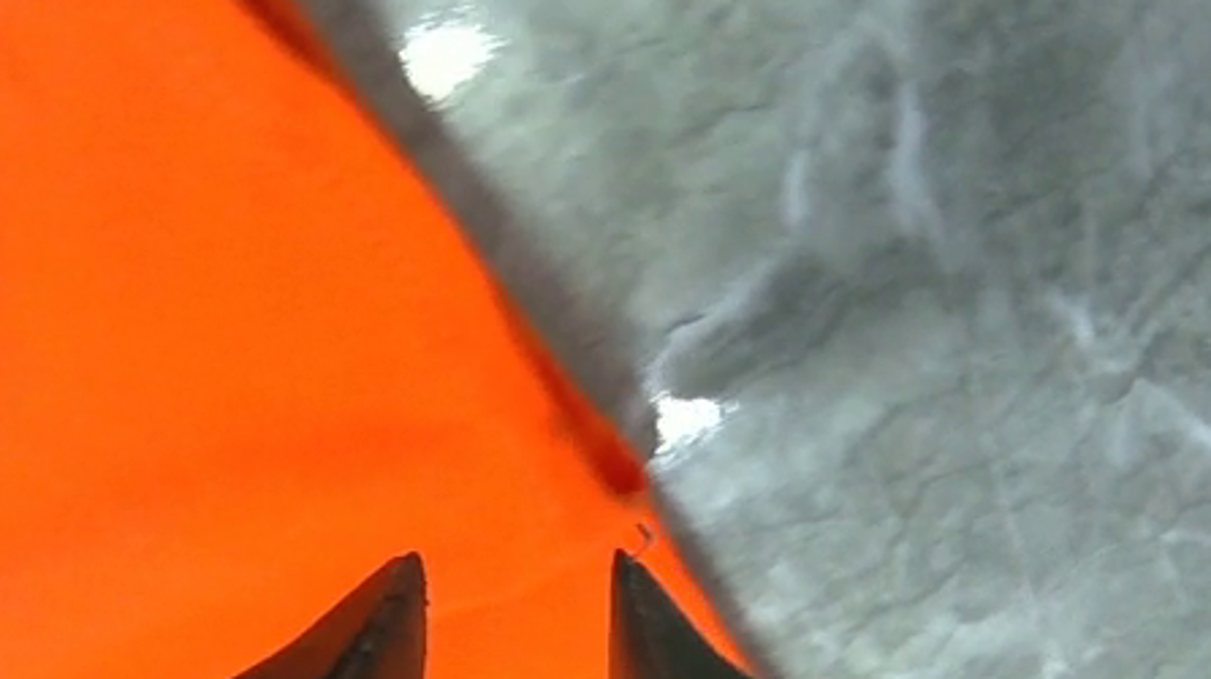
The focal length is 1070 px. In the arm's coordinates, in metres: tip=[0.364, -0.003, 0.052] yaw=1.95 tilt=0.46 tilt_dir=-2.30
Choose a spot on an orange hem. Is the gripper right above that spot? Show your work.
Orange hem: at (579, 427)
Where the gripper would land: (572, 459)
Offset right in the image ≈ 0.001 m
Offset up in the image ≈ 0.006 m
Image right, in the arm's axes = (cos(yaw), sin(yaw)) = (cos(1.95), sin(1.95)) = (-0.370, 0.929)
Image up, in the arm's axes = (-sin(yaw), cos(yaw)) = (-0.929, -0.370)
Move = offset right × image right + offset up × image up = 0.001 × (-0.370, 0.929) + 0.006 × (-0.929, -0.370) = (-0.006, -0.001) m
New position = tip + move = (0.364, -0.003) + (-0.006, -0.001) = (0.358, -0.004) m
Length of the move = √((-0.006)² + (-0.001)²) = 0.006 m
Lined up (within 0.02 m)? 0.006 < 0.02, so yes
